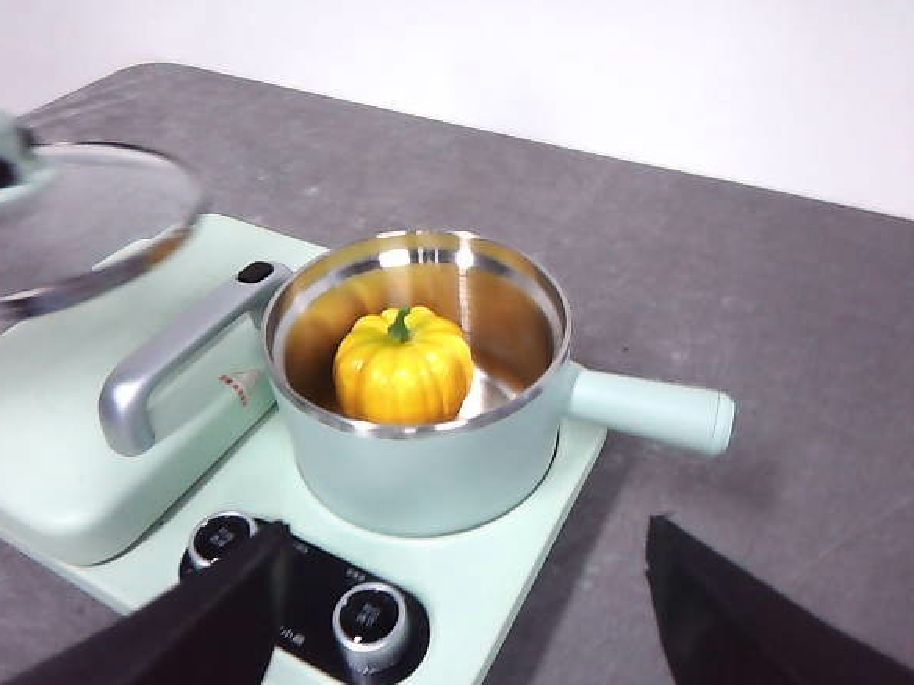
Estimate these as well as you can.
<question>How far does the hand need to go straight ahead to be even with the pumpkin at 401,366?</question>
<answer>10.0 in or so.</answer>
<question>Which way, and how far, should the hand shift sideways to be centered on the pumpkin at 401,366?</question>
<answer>Estimate: 1.4 in left.</answer>
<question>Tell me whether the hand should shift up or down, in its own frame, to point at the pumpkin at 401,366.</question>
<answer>Shift down.</answer>
